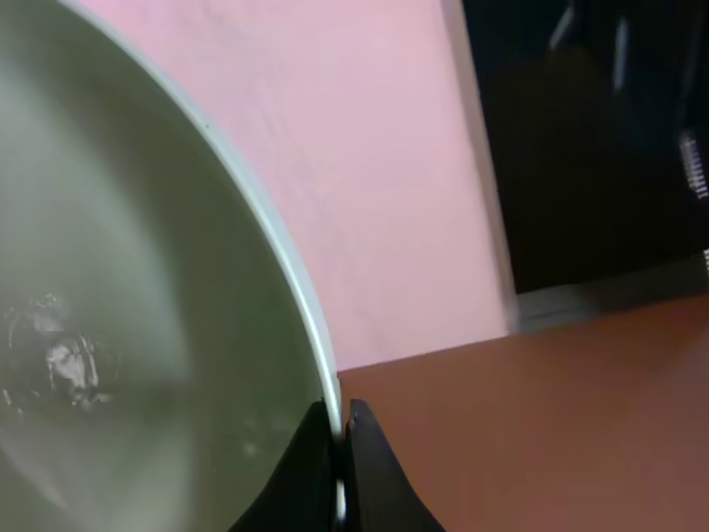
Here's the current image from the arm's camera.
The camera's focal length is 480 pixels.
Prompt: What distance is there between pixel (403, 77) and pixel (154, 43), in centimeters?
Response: 26.4 cm

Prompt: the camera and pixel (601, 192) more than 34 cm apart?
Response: yep

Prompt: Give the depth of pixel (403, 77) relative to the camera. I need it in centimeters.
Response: 52.2 cm

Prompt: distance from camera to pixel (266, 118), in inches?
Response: 21.7 in

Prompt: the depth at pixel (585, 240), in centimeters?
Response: 65.7 cm

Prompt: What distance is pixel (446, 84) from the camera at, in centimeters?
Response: 53.2 cm

